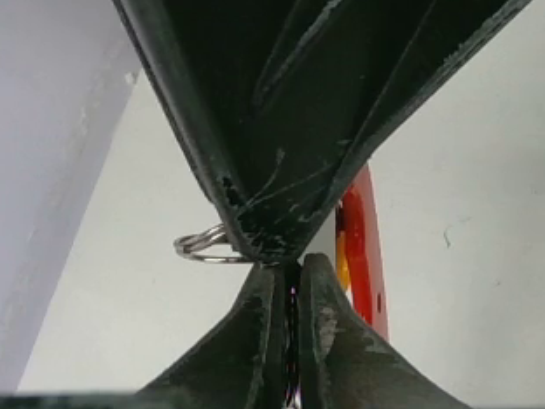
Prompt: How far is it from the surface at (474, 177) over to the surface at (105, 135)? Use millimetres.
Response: 409 mm.

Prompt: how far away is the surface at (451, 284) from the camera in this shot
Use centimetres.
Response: 30.9 cm.

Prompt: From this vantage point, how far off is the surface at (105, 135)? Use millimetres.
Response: 638 mm.

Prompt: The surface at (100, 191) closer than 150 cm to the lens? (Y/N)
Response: Y.

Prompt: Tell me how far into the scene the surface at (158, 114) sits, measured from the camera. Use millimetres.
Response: 577 mm.

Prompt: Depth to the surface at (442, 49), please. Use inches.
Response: 3.9 in.

